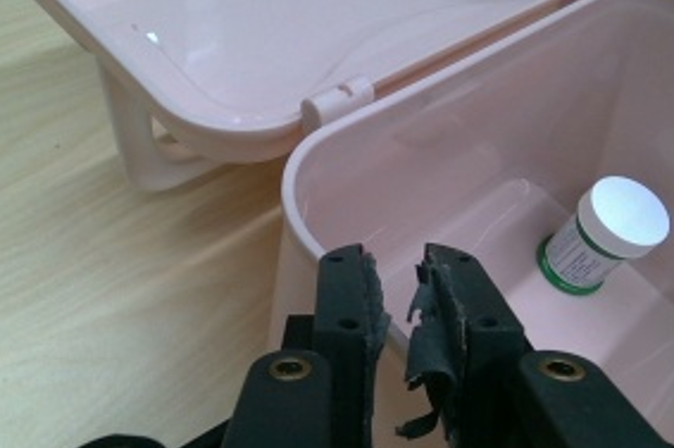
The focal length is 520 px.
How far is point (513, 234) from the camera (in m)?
0.29
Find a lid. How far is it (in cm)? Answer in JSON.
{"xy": [229, 46], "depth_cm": 19.3}
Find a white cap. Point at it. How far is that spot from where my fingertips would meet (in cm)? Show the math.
Where the fingertips would meet: pixel (393, 298), depth ≈ 11.4 cm
White cap: pixel (622, 210), depth ≈ 24.2 cm
Ahead = object depth - fingertip depth = 24.2 - 11.4 = 12.8 cm
Right of the fingertips ≈ 11.9 cm
Down from the fingertips ≈ -3.3 cm
Straight-line distance = √(ahead² + right² + down²) = √(12.8² + 11.9² + (-3.3)²) = 17.8 cm
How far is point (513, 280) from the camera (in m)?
0.28
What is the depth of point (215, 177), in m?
0.28
